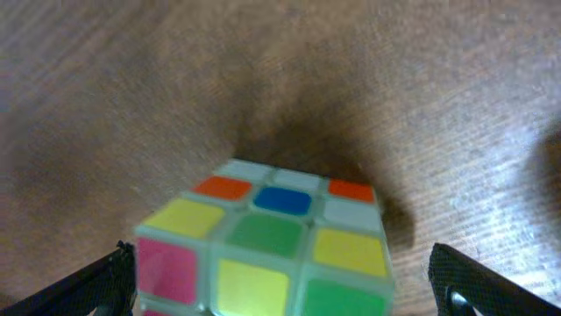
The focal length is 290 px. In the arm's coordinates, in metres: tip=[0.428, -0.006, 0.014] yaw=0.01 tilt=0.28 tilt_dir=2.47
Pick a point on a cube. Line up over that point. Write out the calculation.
Cube: at (272, 246)
Spot straight below the gripper: (290, 227)
Offset right in the picture ≈ 0.005 m (measured in the arm's xy plane; from this camera angle, the point appears left of the landing spot)
Offset up in the picture ≈ 0.023 m (measured in the arm's xy plane; from this camera angle, the point appears below the landing spot)
Picture right, in the arm's axes = (cos(yaw), sin(yaw)) = (cos(0.01), sin(0.01)) = (1.000, 0.010)
Picture up, in the arm's axes = (-sin(yaw), cos(yaw)) = (-0.010, 1.000)
Move = offset right · picture right + offset up · picture up = 0.005 · (1.000, 0.010) + 0.023 · (-0.010, 1.000) = (0.005, 0.023) m
Goal = tip + move = (0.428, -0.006) + (0.005, 0.023) = (0.433, 0.017) m
Distance to move = √(0.005² + 0.023²) = 0.024 m
Lined up already (within 0.02 m)? 0.024 ≥ 0.02, so no
